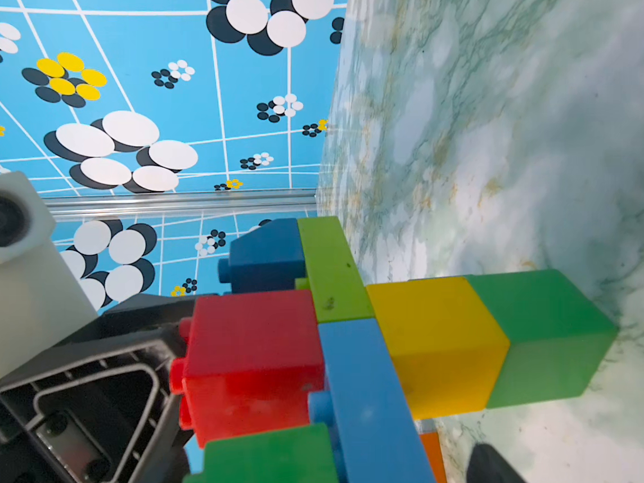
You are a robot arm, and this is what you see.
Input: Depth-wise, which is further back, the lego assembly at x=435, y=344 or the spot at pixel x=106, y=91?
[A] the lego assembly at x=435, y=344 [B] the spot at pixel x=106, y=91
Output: B
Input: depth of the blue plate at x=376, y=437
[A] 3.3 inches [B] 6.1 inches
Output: A
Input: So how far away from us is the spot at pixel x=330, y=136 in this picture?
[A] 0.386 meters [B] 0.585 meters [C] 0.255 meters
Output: B
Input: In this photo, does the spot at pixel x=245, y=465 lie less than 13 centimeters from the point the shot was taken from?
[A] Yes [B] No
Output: A
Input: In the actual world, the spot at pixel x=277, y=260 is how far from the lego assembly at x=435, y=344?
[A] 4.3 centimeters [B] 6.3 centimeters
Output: B
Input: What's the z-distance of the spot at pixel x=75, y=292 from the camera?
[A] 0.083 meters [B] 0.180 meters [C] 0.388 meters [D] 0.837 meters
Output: B
